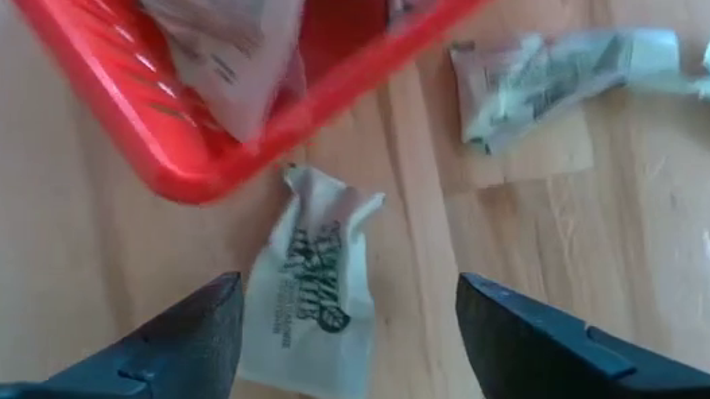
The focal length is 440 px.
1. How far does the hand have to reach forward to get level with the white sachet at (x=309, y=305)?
0.6 cm
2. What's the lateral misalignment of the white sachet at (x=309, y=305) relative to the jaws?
Left 1.2 cm
